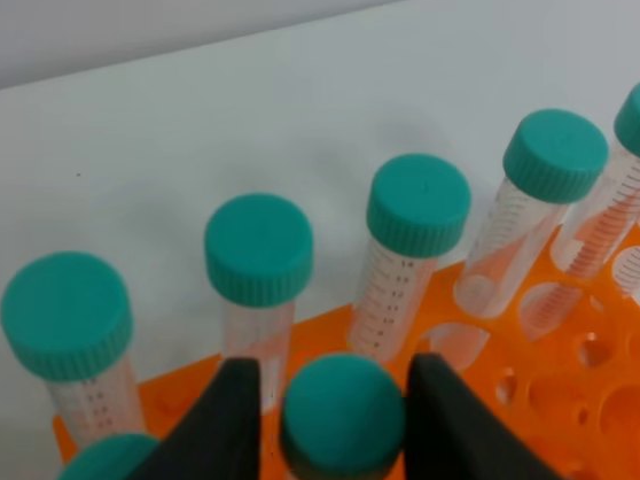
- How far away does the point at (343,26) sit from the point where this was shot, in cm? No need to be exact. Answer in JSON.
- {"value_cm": 38}
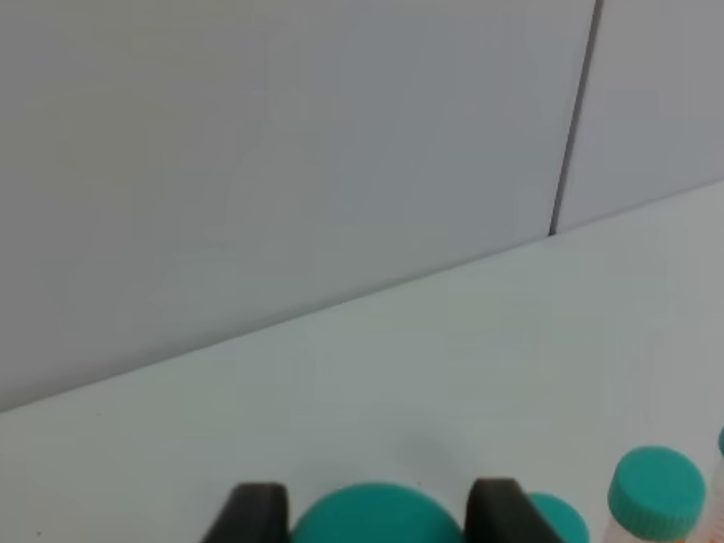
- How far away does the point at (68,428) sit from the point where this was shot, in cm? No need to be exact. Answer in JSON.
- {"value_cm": 40}
